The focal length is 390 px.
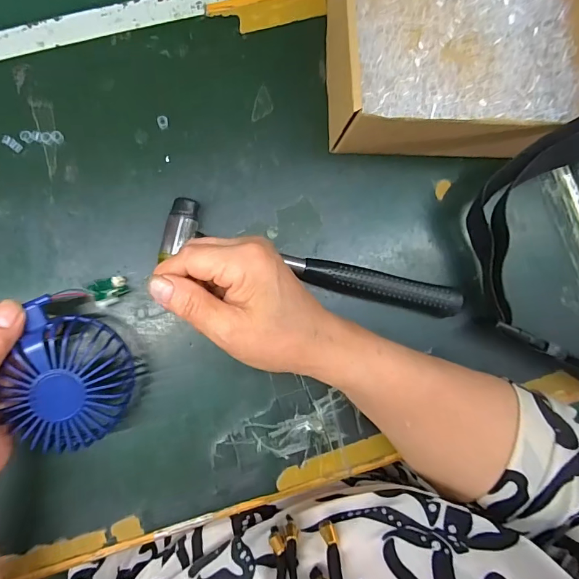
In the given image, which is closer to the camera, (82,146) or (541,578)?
(541,578)

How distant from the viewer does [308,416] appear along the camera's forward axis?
0.318 m

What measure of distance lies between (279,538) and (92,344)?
0.559ft

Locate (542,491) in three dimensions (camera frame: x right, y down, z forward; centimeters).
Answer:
(14.6, 11.7, 26.8)

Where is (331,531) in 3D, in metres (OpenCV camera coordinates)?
(0.022, 0.144, 0.257)

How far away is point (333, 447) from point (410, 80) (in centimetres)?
30.4

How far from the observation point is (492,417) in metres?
0.269

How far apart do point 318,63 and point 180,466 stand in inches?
13.83

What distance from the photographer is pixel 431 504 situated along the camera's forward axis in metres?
0.267

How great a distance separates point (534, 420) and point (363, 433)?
11.1 centimetres

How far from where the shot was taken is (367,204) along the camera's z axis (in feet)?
1.115

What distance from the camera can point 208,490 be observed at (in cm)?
30.4

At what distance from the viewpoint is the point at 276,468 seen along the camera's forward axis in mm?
311

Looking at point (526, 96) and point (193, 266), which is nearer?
point (193, 266)

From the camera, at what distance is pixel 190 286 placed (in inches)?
9.27

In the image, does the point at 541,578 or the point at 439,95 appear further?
the point at 439,95

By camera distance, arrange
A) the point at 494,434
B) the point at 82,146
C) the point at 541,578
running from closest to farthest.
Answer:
the point at 541,578 → the point at 494,434 → the point at 82,146

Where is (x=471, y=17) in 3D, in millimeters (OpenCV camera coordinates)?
(156, -240, 351)

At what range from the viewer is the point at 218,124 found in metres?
0.320

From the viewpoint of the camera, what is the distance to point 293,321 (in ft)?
0.778

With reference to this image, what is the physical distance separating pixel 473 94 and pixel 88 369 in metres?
0.377

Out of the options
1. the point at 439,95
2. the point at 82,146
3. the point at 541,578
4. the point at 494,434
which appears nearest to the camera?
the point at 541,578

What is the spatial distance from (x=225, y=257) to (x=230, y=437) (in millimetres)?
152
